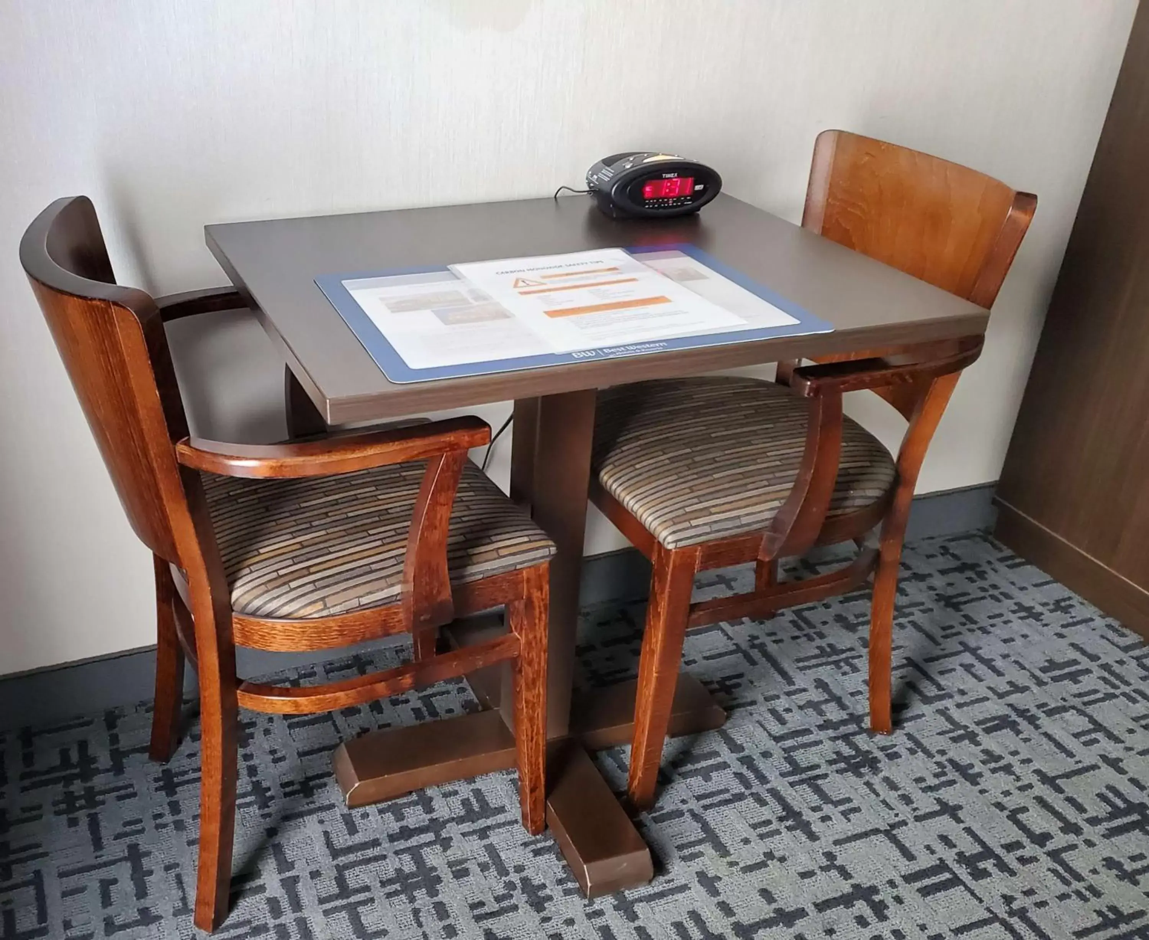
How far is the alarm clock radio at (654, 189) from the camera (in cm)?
159.4
